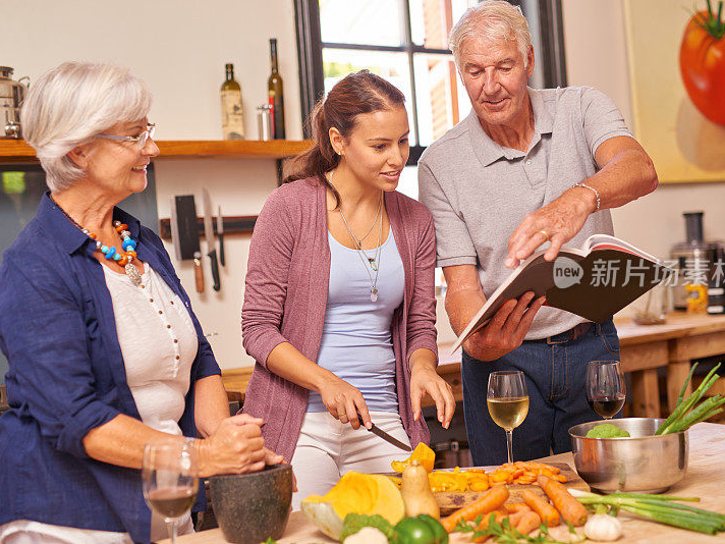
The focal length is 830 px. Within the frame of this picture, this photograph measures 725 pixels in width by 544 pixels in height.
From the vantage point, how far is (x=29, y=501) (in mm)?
1330

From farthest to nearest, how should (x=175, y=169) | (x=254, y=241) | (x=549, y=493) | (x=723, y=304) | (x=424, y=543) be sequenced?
(x=723, y=304) > (x=175, y=169) > (x=254, y=241) > (x=549, y=493) > (x=424, y=543)

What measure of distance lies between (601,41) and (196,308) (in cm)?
233

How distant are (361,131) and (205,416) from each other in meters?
0.69

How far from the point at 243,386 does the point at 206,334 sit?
41cm

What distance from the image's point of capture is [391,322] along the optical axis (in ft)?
6.23

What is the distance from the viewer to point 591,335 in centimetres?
199

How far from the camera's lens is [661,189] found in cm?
409

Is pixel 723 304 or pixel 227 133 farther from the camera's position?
pixel 723 304

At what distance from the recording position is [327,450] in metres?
1.77

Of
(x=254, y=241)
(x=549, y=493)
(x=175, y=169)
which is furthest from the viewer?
(x=175, y=169)

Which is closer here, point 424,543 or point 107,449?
point 424,543

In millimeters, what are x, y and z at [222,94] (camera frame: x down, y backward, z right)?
(-635, -2957, -500)

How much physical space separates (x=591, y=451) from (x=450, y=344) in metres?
2.17

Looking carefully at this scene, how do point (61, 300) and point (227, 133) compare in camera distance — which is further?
point (227, 133)

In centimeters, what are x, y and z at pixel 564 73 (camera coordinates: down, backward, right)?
(-91, -379, 93)

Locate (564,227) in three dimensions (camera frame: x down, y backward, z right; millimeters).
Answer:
(-79, -1464, 359)

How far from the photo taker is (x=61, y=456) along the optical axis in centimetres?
135

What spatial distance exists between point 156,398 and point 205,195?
5.26 feet

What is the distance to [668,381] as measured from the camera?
3.33 metres

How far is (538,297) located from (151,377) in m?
0.75

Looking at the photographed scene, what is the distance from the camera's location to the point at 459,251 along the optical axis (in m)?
1.97

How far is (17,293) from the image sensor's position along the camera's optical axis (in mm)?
1294
